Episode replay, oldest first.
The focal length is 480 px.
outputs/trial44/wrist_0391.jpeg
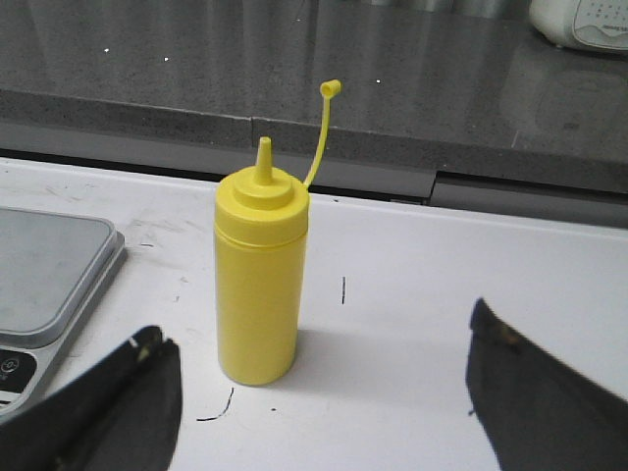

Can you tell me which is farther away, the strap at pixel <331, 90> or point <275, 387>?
Point <275, 387>
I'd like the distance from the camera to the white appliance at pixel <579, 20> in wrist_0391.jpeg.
32.0 inches
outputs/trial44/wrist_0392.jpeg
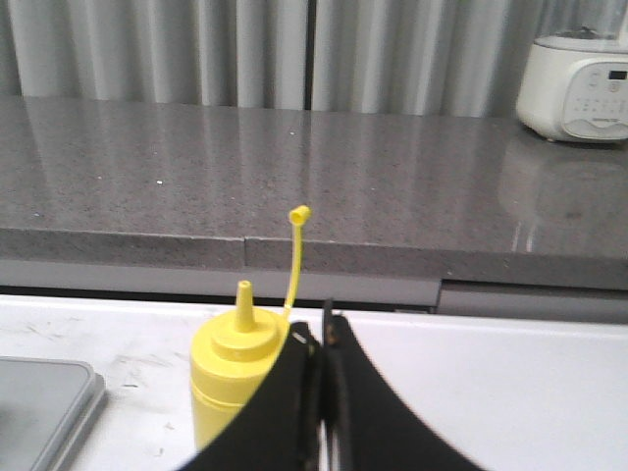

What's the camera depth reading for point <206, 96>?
42.4 inches
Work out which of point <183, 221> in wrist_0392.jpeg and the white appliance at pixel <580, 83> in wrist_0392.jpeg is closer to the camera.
Point <183, 221> in wrist_0392.jpeg
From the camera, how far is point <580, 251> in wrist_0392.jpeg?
20.6 inches
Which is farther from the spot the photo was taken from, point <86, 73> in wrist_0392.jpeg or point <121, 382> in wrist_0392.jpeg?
Point <86, 73> in wrist_0392.jpeg
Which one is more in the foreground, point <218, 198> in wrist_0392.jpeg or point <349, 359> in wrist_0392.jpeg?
Point <349, 359> in wrist_0392.jpeg
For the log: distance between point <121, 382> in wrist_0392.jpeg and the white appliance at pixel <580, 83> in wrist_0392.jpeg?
32.0 inches
